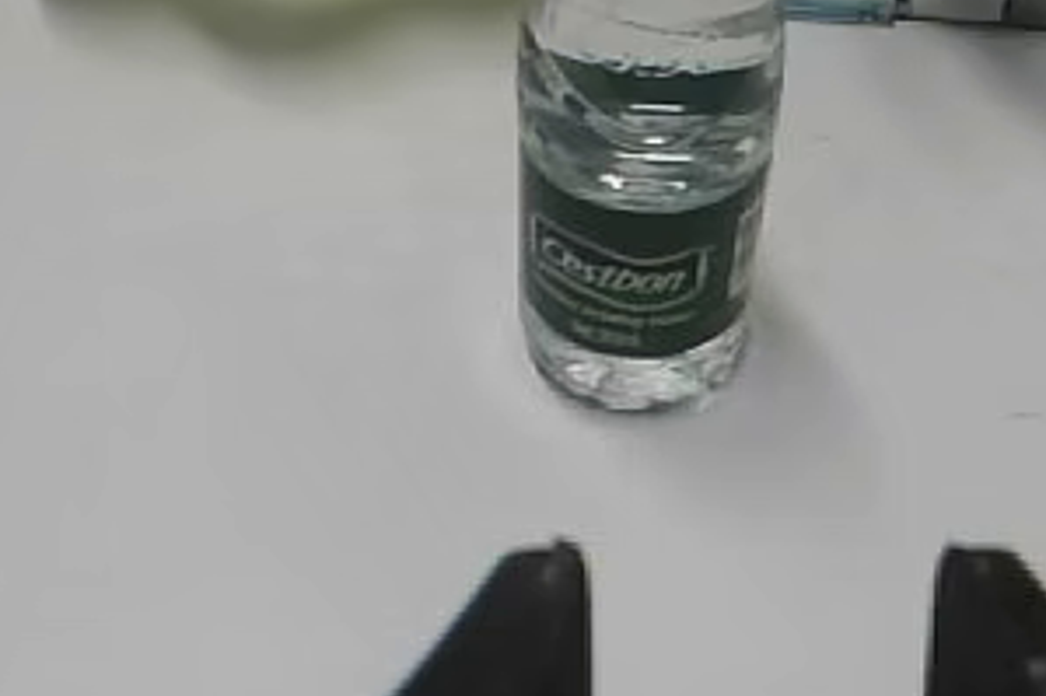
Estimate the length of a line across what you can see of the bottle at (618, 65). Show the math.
Physical size ≈ 5.5 cm
Opposite edges: (520, 53), (781, 85)
Apparent size = √((781 − 520)² + (85 − 53)²) = 263 px
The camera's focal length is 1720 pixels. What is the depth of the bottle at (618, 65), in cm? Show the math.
Depth = focal length × physical size ÷ apparent size = 1720 × 5.5 ÷ 263 = 36.0 cm
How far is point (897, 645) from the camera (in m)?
0.394
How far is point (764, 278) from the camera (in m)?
0.465
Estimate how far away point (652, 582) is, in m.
0.401
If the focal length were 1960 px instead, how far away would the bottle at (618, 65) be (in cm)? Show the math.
Depth = focal length × physical size ÷ apparent size = 1960 × 5.5 ÷ 263 = 41.0 cm
